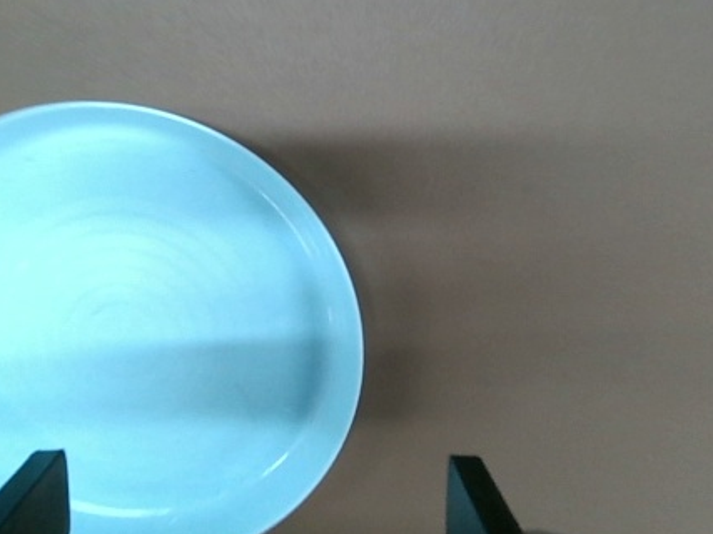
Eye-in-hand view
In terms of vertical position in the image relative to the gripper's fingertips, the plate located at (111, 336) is further up.
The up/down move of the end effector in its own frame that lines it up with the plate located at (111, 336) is 1.1 cm up.
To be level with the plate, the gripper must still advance 8.8 cm.
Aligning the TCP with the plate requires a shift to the left.
